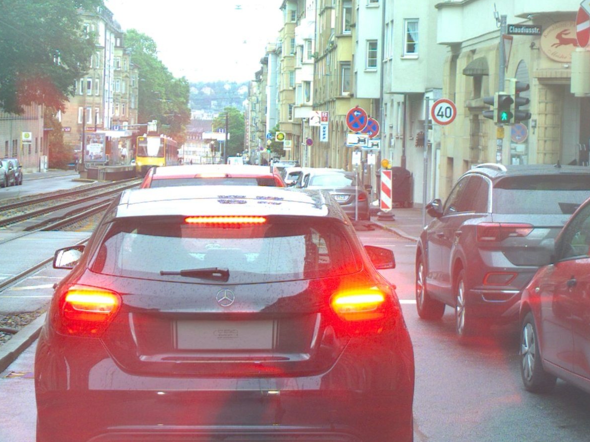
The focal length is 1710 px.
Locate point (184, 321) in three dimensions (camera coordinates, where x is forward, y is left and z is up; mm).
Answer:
(7576, 489, -444)

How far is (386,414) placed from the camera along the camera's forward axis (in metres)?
7.55

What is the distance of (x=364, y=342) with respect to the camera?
766cm

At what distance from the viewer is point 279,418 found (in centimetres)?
755

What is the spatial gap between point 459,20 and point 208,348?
137 ft

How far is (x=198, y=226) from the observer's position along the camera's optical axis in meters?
7.68

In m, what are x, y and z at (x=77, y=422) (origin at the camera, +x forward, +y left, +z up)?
(7.55, 0.96, -0.88)

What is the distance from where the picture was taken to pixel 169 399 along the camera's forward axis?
736cm

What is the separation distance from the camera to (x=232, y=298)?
24.9 ft

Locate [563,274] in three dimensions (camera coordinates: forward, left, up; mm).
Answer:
(11283, -1764, -348)

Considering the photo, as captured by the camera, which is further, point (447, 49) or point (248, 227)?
point (447, 49)

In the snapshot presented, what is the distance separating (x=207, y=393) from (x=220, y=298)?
0.42 meters

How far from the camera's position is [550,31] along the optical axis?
32415mm

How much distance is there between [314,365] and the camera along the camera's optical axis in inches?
298

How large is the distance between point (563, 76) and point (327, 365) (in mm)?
28041

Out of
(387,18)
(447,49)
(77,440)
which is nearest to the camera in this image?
(77,440)

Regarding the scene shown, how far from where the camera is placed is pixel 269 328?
7.57 metres

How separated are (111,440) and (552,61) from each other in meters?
29.5

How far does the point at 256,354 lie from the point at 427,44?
52.3 metres

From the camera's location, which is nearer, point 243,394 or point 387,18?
point 243,394

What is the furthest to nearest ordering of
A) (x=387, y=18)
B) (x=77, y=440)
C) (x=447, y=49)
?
1. (x=387, y=18)
2. (x=447, y=49)
3. (x=77, y=440)

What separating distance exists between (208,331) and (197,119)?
94 centimetres
